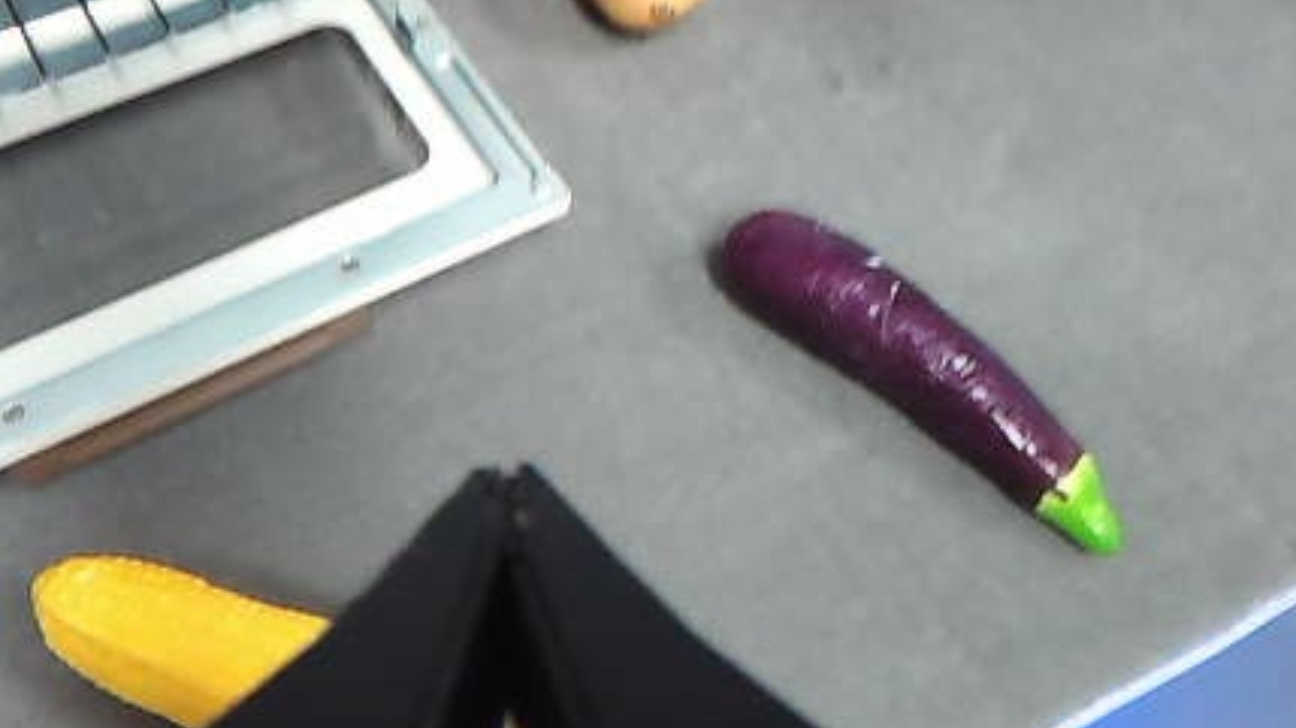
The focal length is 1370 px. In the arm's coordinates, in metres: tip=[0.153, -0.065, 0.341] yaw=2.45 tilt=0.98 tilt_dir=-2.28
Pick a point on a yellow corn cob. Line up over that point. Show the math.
Yellow corn cob: pixel (179, 635)
Going straight down, the gripper lands: below the image
Error right in the image ≈ -0.093 m
Error up in the image ≈ 0.098 m
Image right, in the arm's axes = (cos(yaw), sin(yaw)) = (cos(2.45), sin(2.45)) = (-0.770, 0.638)
Image up, in the arm's axes = (-sin(yaw), cos(yaw)) = (-0.638, -0.770)
Move = error right × image right + error up × image up = -0.093 × (-0.770, 0.638) + 0.098 × (-0.638, -0.770) = (0.009, -0.135) m
Goal = tip + move = (0.153, -0.065) + (0.009, -0.135) = (0.162, -0.200) m
Length of the move = √(0.009² + (-0.135)²) = 0.135 m
Lined up already (within 0.02 m)? 0.135 ≥ 0.02, so no
